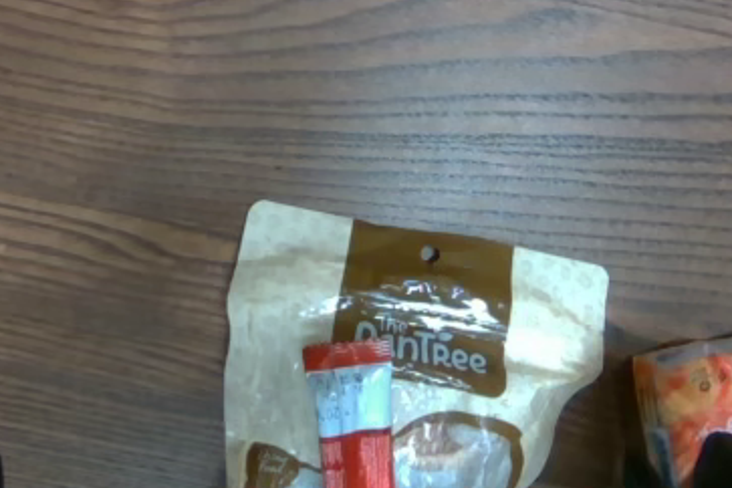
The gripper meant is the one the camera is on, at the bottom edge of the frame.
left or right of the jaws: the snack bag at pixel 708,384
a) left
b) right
b
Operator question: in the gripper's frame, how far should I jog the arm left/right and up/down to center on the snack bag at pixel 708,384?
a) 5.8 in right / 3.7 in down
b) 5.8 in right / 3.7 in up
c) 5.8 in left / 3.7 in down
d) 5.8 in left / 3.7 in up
a
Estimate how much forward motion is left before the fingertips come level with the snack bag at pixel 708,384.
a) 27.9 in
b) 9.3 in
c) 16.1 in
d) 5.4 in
d
